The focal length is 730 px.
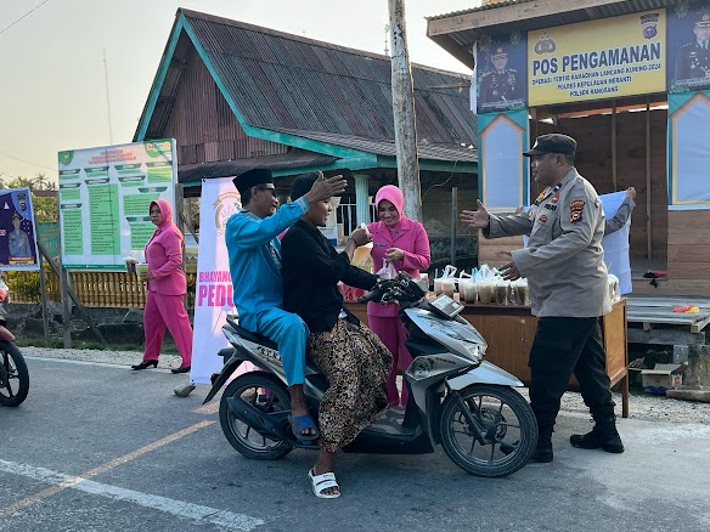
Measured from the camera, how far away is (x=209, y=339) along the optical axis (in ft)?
22.2

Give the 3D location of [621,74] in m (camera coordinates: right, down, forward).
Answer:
(3.58, -2.57, 9.74)

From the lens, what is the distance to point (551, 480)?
13.5 ft

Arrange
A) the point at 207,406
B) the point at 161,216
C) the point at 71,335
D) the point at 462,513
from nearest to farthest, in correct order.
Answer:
the point at 462,513, the point at 207,406, the point at 161,216, the point at 71,335

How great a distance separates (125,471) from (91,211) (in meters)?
6.53

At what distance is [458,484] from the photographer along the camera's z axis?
13.5 ft

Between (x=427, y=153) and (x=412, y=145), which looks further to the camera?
(x=427, y=153)

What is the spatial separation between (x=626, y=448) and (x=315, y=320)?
2178 mm

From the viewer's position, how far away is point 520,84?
1041 cm

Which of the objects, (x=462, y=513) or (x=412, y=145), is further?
(x=412, y=145)

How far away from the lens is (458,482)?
13.6 feet

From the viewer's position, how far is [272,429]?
449 cm

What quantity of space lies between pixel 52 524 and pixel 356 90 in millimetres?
15595

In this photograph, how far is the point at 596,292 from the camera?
440 centimetres

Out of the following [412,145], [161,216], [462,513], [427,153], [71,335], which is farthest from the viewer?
[427,153]

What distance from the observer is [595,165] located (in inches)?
540

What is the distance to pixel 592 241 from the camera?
14.3 feet

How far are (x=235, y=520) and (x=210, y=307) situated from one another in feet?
10.9

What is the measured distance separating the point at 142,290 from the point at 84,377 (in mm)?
3921

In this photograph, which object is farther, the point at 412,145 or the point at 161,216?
the point at 412,145

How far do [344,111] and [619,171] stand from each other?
667 centimetres

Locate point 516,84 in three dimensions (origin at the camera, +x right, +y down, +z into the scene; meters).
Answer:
(2.32, -2.61, 10.44)

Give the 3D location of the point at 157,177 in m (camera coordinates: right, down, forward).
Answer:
(-2.59, -1.16, 9.59)
